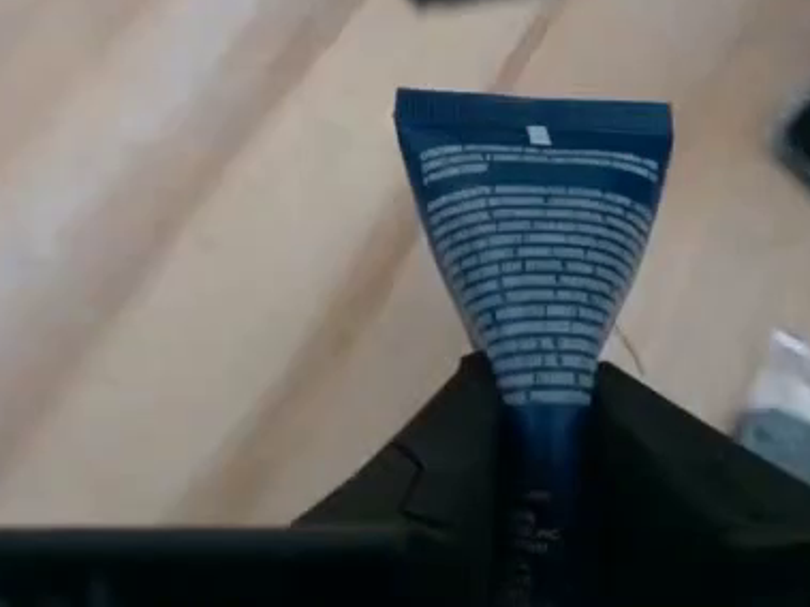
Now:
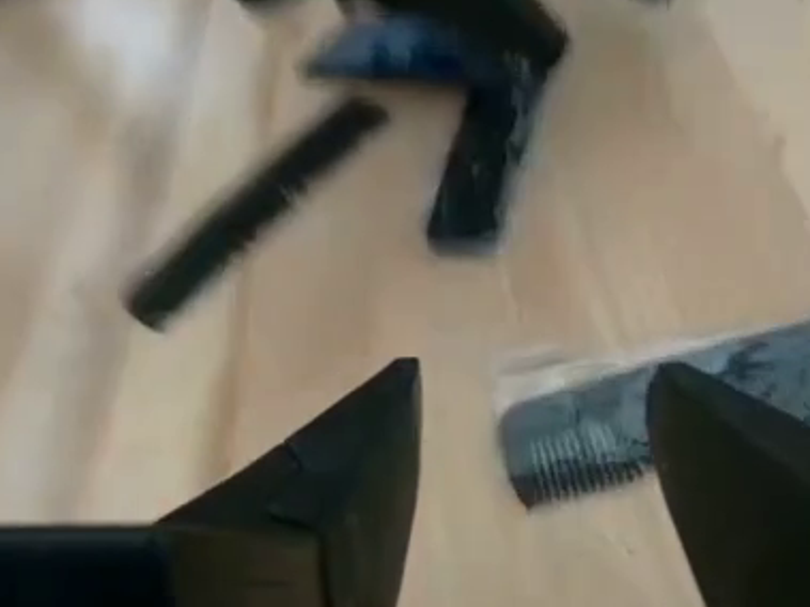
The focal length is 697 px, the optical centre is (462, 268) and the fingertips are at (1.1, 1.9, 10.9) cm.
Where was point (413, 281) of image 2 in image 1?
[732, 173]
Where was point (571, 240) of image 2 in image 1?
out of view
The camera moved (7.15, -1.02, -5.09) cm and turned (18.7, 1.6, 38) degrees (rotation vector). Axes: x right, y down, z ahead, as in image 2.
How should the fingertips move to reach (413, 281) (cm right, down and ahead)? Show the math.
Same point in image 1: (732, 173)
Lens distortion: small
Without the rotation = (732, 173) rotated by (-18.7, -1.6, -38) degrees = (664, 250)
Shift in x = 664 - 413 = 251 px
Pixels from centre = 664 - 462 = 202 px
Depth = (focal length · move right - pixels from centre · move ahead) / shift = (697 · 7.15 - 202 · (-5.09)) / 251 = (4983.55 - (-1028.18)) / 251 = 6011.73 / 251 = 24.0 cm
Right of the camera = (x - centre x) · depth / focal length = (413 - 462) · 24.0 / 697 = -1.7 cm
Down from the camera = (y - centre y) · depth / focal length = (281 - 268) · 24.0 / 697 = 0.4 cm
Offset = (right, down, depth) - fingertips = (-1.7, 0.4, 24.0) - (1.1, 1.9, 10.9) = (-2.8, -1.5, 13.1) cm
Between the fingers? no
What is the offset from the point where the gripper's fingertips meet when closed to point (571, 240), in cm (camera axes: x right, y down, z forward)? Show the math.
Same point in image 1: out of view, so can't triangulate
Depth ≈ 23.4 cm
Right of the camera = (x - centre x) · depth / focal length = (571 - 462) · 23.4 / 697 = 3.7 cm
Down from the camera = (y - centre y) · depth / focal length = (240 - 268) · 23.4 / 697 = -0.9 cm
Offset = (right, down, depth) - fingertips = (3.7, -0.9, 23.4) - (1.1, 1.9, 10.9) = (2.6, -2.8, 12.5) cm
Between the fingers? no
